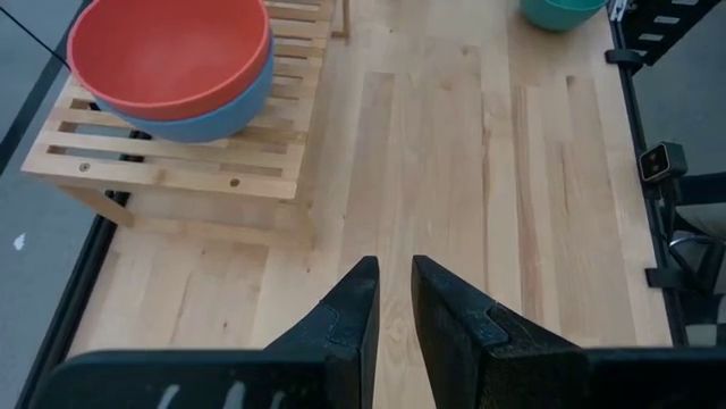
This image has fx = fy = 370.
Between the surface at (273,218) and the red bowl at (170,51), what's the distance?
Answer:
around 9.2 inches
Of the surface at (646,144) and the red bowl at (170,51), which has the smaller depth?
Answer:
the red bowl at (170,51)
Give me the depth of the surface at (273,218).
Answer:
around 19.5 inches
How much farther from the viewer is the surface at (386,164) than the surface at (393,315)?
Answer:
around 3.2 inches
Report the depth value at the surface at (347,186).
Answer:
around 20.3 inches
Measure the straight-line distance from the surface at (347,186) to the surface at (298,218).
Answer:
around 5.8 inches
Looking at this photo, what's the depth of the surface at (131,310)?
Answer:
around 17.5 inches
